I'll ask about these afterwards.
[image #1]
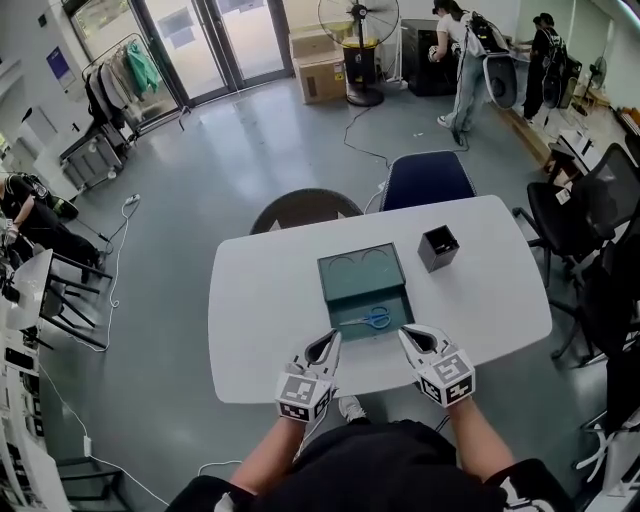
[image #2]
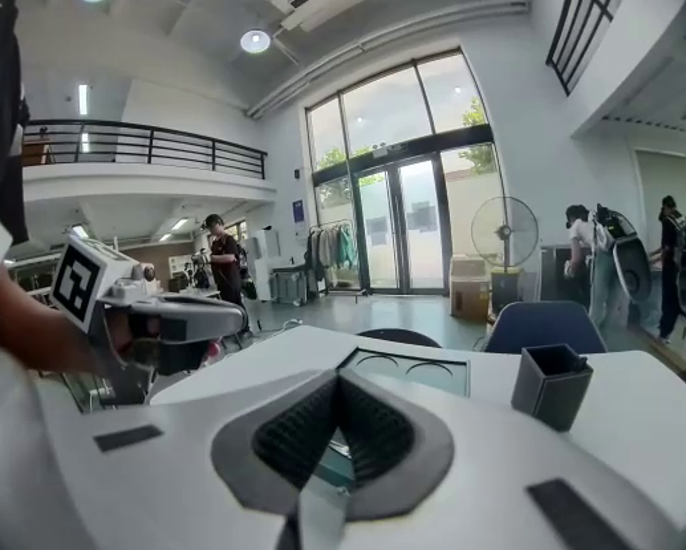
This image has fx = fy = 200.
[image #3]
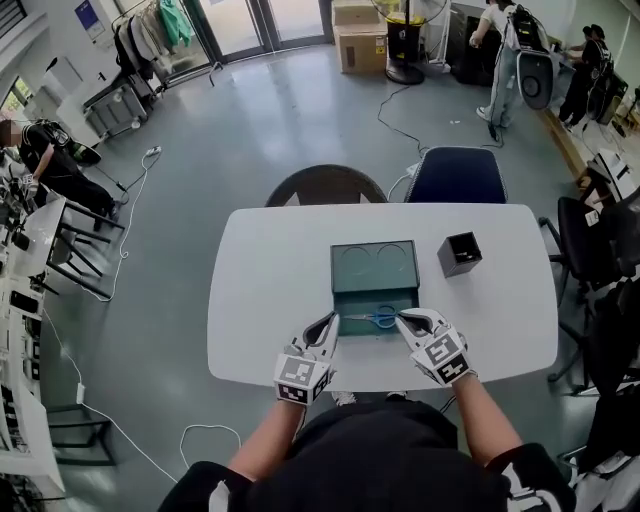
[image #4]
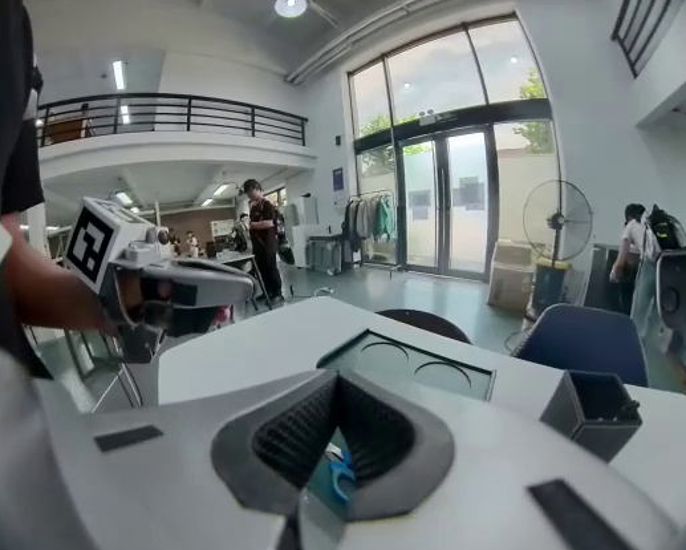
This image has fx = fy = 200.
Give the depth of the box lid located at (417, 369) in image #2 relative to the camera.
approximately 0.35 m

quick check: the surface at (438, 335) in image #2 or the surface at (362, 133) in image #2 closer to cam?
the surface at (438, 335) in image #2

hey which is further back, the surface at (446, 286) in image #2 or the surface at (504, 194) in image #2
the surface at (446, 286) in image #2

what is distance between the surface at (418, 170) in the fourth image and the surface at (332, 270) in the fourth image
approximately 2.55 m

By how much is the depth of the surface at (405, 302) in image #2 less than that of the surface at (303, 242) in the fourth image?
1.34 m

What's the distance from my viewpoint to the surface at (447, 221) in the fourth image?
approximately 3.17 m

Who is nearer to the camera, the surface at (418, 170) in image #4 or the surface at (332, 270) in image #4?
the surface at (418, 170) in image #4

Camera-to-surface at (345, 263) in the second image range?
approximately 3.85 m

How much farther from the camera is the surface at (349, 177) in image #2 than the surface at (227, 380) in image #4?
3.49 m

